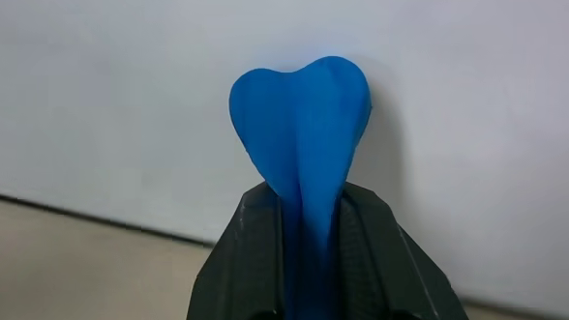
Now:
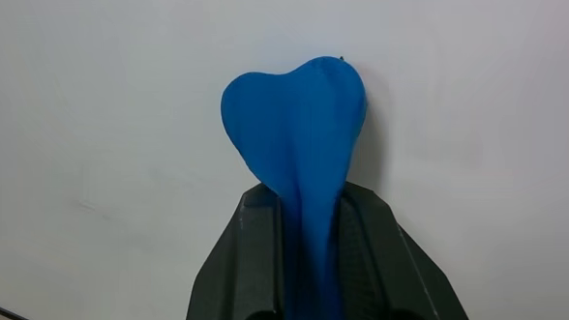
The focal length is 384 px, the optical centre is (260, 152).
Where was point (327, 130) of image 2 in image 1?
moved
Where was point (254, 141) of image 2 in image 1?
moved
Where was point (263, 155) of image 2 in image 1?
moved
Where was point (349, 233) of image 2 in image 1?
on the gripper
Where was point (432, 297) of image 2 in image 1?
on the gripper
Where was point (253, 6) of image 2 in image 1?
out of view
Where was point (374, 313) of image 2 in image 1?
on the gripper
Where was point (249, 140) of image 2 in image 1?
moved
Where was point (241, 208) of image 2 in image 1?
on the gripper
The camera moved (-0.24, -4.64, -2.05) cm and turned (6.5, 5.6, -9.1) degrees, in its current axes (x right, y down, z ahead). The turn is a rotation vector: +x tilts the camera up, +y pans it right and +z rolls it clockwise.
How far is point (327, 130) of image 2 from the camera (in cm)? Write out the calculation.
Match in image 1: it moved, so can't triangulate
Depth by eye ≈ 8.8 cm
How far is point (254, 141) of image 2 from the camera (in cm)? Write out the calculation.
Match in image 1: it moved, so can't triangulate
Depth by eye ≈ 9.0 cm
